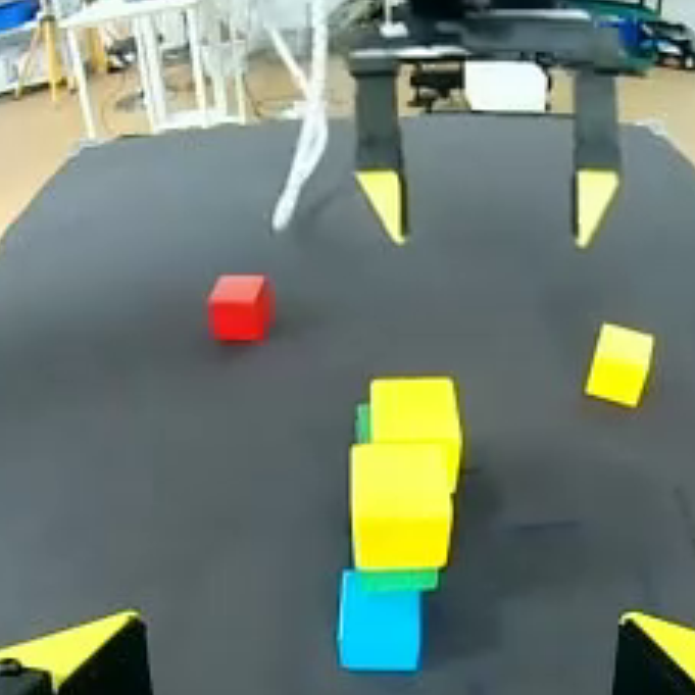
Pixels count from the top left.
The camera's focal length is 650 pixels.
If you measured straight from the end blue cube at column 375, row 619 to the yellow cube at column 402, row 497 with a ruler, what would you get? No need to be exact. Reply in plain English.

Straight-line distance, the end blue cube at column 375, row 619 to the yellow cube at column 402, row 497: 6 centimetres.

I'm curious how wide the end blue cube at column 375, row 619 is. No need to be exact. Use a full sentence.

The end blue cube at column 375, row 619 is roughly 3 centimetres across.

How much is the width of the yellow cube at column 402, row 497? No need to be exact. Use a full sentence.

To grasp the yellow cube at column 402, row 497, the gripper must open about 3 centimetres.

Given the end blue cube at column 375, row 619 and the yellow cube at column 402, row 497, return the one closer to the camera. Use a full sentence.

Between the end blue cube at column 375, row 619 and the yellow cube at column 402, row 497, the lens is nearest to the yellow cube.

